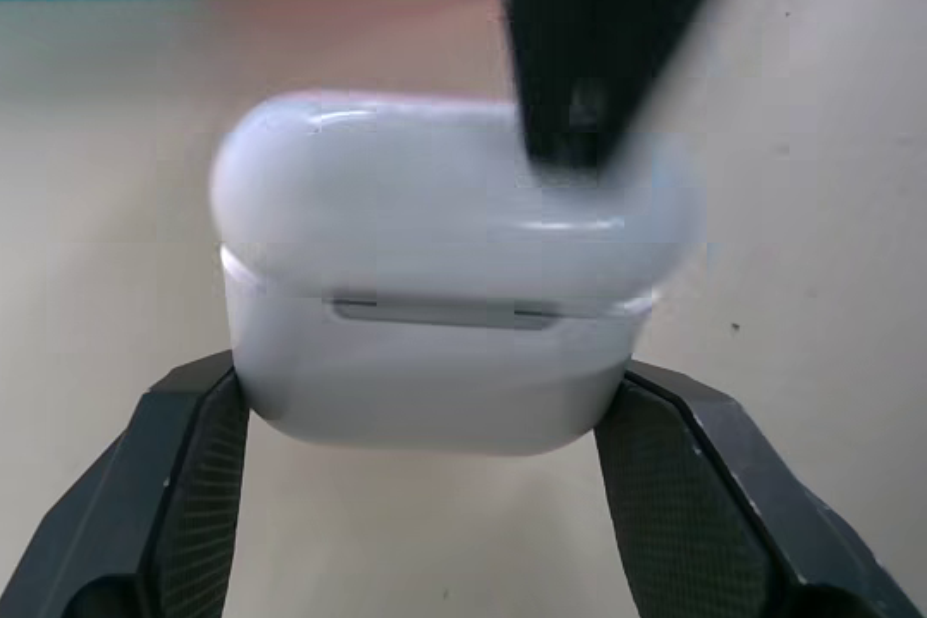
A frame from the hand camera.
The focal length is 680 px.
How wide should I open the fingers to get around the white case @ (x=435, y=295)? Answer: 1.8 in
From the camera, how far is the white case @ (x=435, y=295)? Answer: 2.8 in
